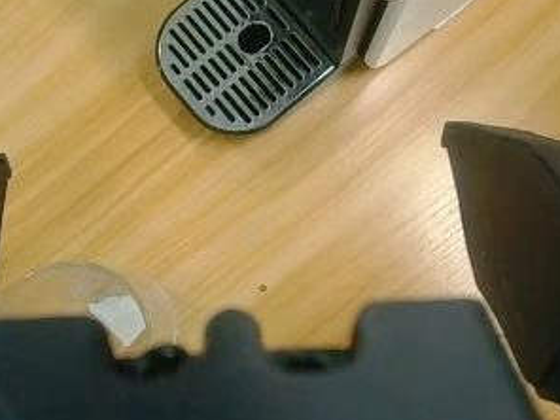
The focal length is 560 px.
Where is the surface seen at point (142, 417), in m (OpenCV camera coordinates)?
(-0.012, 0.018, 0.048)

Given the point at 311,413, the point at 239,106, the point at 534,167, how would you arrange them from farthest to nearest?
the point at 239,106 → the point at 534,167 → the point at 311,413

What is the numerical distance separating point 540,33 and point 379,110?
0.329 feet

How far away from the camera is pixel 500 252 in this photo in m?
0.11

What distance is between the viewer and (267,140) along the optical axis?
1.060ft

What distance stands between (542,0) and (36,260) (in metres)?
0.33

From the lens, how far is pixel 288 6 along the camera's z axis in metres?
0.30

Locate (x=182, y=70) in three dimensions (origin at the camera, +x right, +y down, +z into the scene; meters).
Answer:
(-0.053, -0.076, 0.300)

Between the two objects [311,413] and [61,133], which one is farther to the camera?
[61,133]

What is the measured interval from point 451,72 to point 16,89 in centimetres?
25.5

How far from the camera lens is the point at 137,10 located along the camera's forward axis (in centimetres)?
32.8

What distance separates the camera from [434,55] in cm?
33.0

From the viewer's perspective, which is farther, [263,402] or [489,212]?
[489,212]

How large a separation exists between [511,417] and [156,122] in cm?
29.5

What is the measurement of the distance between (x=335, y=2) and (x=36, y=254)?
0.695ft

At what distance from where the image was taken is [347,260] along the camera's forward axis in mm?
318

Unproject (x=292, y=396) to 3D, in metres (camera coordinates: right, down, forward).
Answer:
(0.001, 0.016, 0.050)

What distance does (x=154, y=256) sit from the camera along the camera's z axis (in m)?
0.32

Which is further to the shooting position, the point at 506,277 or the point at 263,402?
the point at 506,277

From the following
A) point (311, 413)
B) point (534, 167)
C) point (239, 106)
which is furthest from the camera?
point (239, 106)

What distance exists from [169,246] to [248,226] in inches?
1.84

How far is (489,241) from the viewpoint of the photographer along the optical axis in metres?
0.11

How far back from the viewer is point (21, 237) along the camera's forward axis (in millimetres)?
314
